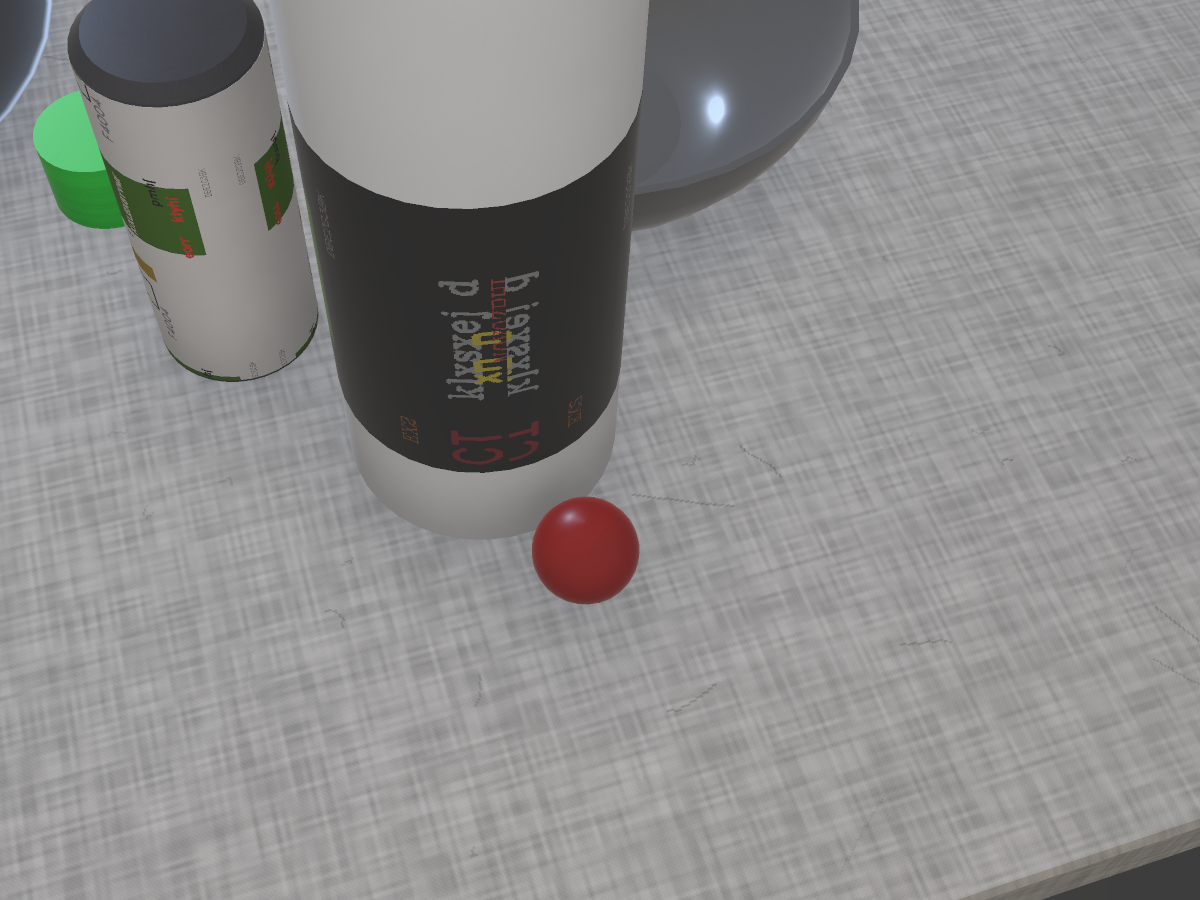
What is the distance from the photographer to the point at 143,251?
465 mm

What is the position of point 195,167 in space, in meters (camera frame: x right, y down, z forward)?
(-0.113, -0.079, 0.426)

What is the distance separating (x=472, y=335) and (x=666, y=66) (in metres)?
0.242

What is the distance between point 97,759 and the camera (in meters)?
0.442

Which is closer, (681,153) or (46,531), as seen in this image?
(46,531)

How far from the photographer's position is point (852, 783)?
0.446 metres

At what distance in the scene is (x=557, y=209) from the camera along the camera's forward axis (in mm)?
366

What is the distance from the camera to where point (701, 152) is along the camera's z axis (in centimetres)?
57.2

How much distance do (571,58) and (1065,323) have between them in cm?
27.6

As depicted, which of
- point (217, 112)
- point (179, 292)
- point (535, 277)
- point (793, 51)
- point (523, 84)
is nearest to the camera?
point (523, 84)

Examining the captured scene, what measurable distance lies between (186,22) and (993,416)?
28.6cm

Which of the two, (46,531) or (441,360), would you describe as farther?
(46,531)

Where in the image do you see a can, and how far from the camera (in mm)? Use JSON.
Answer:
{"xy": [201, 177], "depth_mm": 430}

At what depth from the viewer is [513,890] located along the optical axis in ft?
1.396

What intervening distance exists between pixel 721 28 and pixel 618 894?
13.16 inches

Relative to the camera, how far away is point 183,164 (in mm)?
425

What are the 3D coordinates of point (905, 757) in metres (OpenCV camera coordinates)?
(0.090, 0.091, 0.451)

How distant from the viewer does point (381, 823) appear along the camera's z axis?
1.426ft
